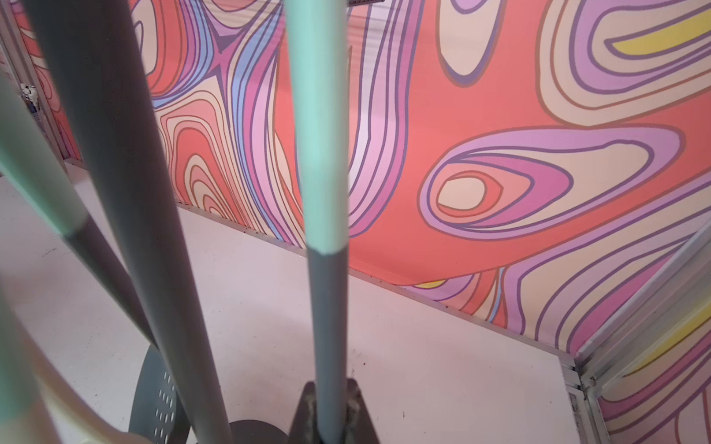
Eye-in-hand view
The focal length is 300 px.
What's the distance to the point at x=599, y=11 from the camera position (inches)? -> 13.0 in
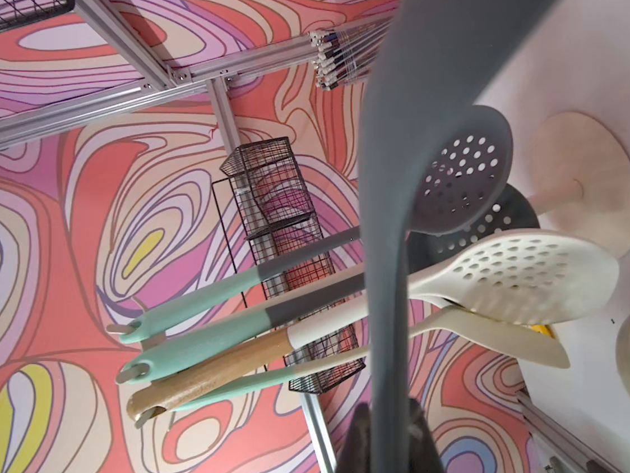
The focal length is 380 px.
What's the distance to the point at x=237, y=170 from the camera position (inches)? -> 28.5 in
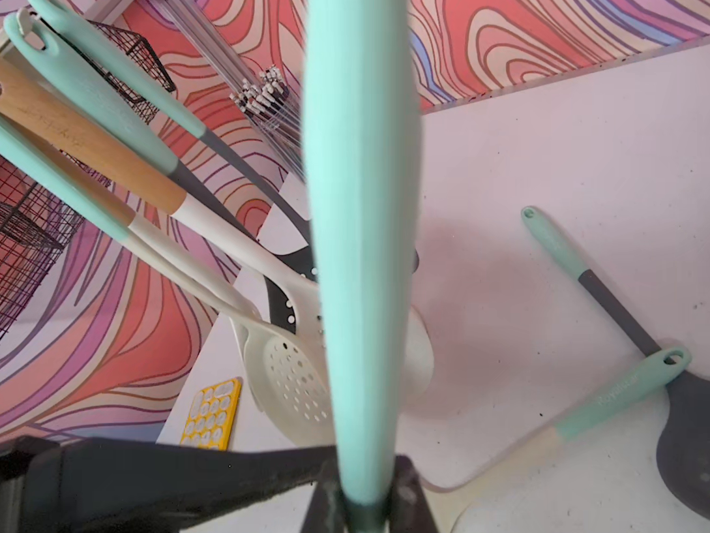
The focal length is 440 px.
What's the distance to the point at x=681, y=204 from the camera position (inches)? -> 15.7 in
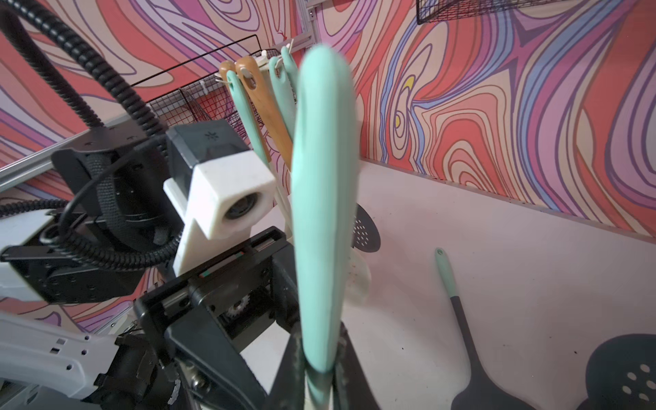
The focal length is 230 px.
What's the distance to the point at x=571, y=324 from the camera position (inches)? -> 13.7 in
